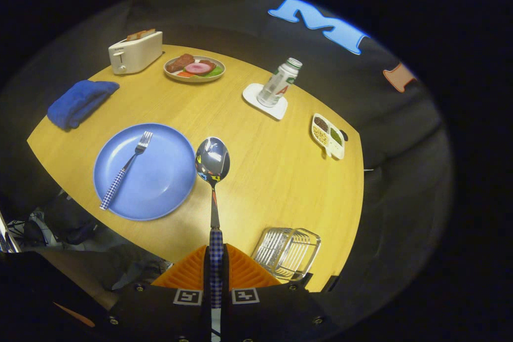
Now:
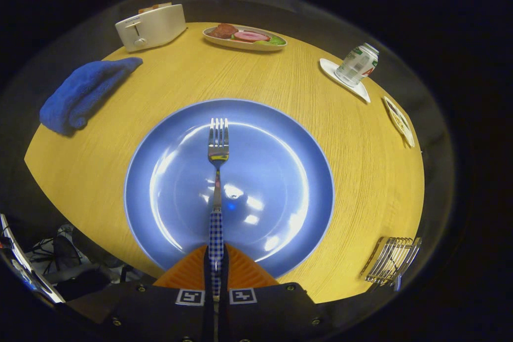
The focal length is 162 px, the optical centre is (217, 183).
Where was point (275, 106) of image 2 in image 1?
[180, 126]
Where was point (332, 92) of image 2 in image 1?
[240, 113]
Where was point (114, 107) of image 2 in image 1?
[96, 119]
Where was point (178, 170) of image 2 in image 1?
[117, 157]
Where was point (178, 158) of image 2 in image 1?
[118, 151]
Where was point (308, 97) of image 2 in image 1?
[210, 119]
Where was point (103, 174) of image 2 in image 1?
[82, 157]
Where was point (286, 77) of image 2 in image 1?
[202, 105]
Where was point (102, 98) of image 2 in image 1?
[90, 111]
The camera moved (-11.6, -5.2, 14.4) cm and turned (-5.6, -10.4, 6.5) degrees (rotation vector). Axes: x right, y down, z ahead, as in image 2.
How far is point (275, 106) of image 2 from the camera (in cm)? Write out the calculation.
Match in image 1: (180, 126)
Lens distortion: too large to triangulate
Estimated depth ~ 18.1 cm
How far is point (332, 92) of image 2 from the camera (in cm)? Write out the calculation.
Match in image 1: (240, 113)
Lens distortion: too large to triangulate
Estimated depth ~ 19.3 cm
